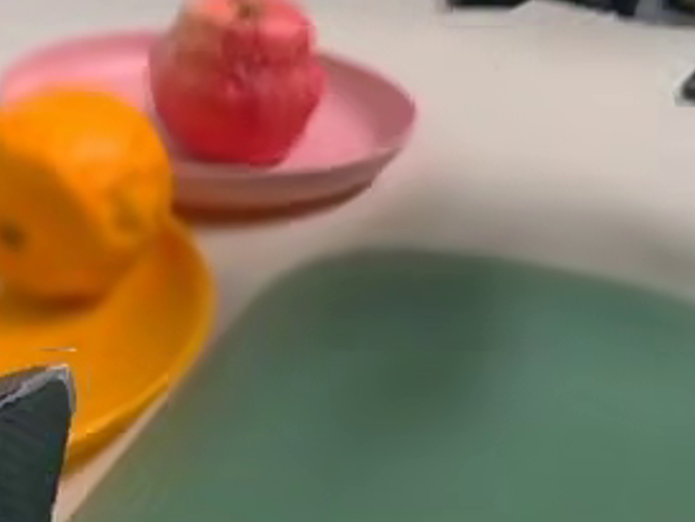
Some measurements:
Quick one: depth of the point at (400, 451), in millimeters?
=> Looks like 276 millimeters.
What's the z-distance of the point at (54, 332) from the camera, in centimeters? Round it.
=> The camera is 31 centimeters from the point at (54, 332).
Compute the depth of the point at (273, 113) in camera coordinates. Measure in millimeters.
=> Roughly 418 millimeters.
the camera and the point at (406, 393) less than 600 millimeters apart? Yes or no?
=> Yes.
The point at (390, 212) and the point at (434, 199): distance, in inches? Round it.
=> Roughly 1 inch in a straight line.
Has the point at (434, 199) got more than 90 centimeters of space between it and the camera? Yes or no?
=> No.
